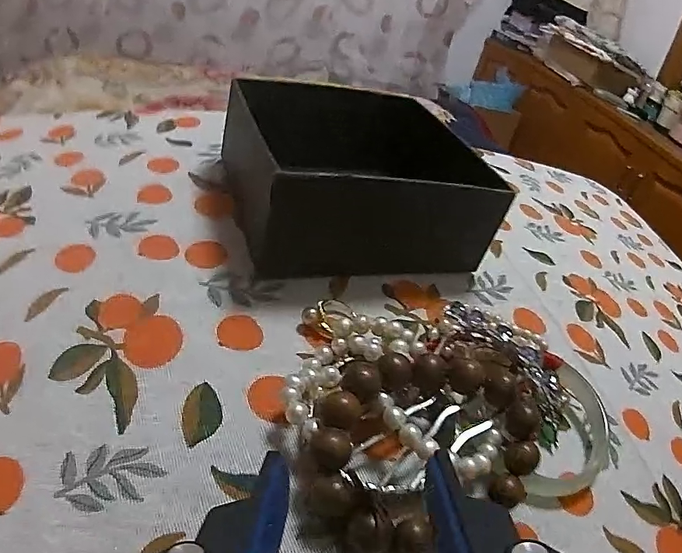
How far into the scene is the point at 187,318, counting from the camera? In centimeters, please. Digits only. 19.3
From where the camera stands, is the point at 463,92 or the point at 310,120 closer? point at 310,120
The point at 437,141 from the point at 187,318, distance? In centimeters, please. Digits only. 19.2
